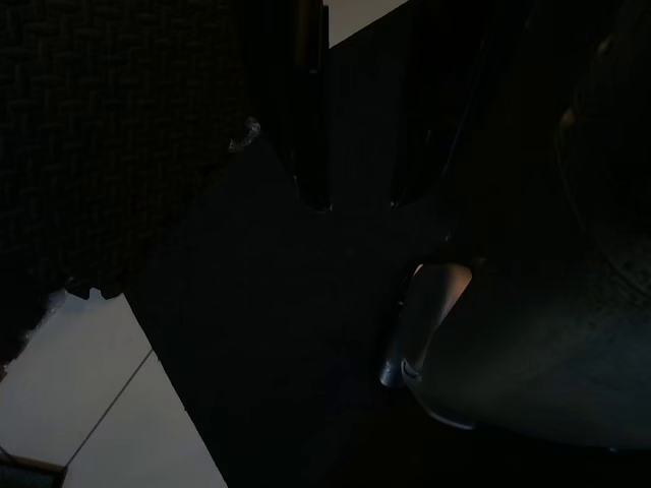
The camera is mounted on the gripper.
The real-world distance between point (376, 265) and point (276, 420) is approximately 26 centimeters.
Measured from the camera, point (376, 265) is 59 centimeters away.
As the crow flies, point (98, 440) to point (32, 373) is 15 centimeters.
